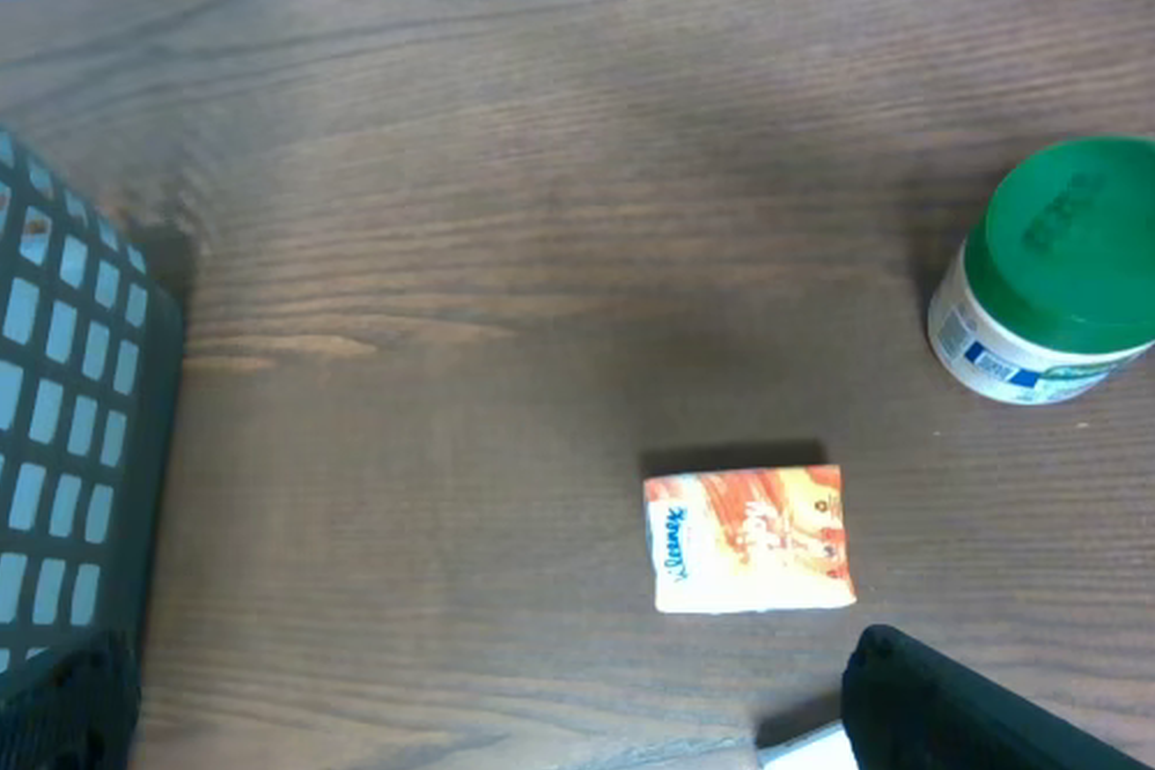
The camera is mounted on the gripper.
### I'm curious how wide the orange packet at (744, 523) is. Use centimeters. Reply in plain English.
From the image, the width of the orange packet at (744, 523) is estimated at 6.9 centimetres.

